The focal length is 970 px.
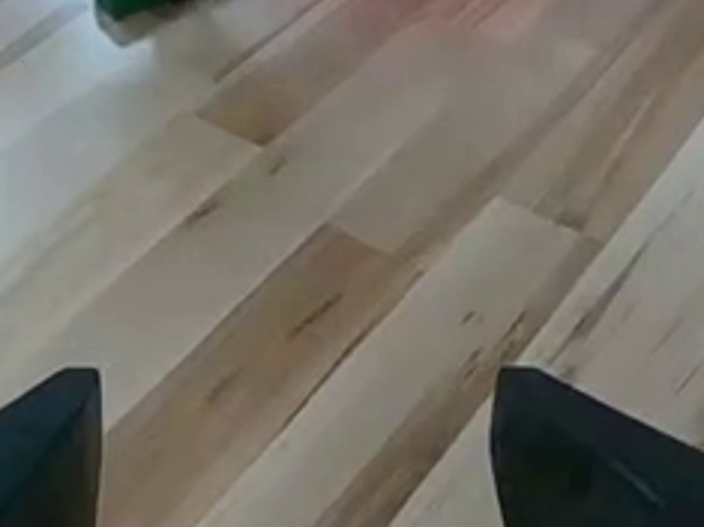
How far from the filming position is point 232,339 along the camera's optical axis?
1.090 ft

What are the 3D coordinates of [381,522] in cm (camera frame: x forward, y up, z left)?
(28.9, -7.6, -0.8)

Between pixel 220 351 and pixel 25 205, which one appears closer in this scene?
pixel 220 351

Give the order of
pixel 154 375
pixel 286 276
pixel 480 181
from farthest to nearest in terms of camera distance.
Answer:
pixel 480 181 → pixel 286 276 → pixel 154 375

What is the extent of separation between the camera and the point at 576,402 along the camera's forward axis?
100mm

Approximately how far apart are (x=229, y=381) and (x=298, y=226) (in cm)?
7.4

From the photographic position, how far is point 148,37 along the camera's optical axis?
448 millimetres

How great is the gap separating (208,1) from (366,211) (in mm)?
163

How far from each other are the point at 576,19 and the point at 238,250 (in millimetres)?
204

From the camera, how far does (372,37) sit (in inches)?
17.60

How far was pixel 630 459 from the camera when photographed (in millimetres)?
86

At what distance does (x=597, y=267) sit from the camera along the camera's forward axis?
0.356 metres

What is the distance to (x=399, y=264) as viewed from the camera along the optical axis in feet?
1.166

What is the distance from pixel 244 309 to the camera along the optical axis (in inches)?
13.40

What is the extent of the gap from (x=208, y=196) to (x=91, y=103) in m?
0.081

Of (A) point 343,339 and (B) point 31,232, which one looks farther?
(B) point 31,232

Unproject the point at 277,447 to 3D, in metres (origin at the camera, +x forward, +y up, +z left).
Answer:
(0.305, -0.058, 0.024)

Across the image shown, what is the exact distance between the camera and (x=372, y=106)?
0.414 metres

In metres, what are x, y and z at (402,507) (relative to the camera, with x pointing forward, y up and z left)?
(0.292, -0.072, -0.014)

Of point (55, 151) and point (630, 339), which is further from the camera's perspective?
point (55, 151)

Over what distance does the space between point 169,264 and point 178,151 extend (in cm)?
6.3

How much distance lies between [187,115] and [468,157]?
0.119 meters

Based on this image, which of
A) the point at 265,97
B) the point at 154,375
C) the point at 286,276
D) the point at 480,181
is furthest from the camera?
the point at 265,97
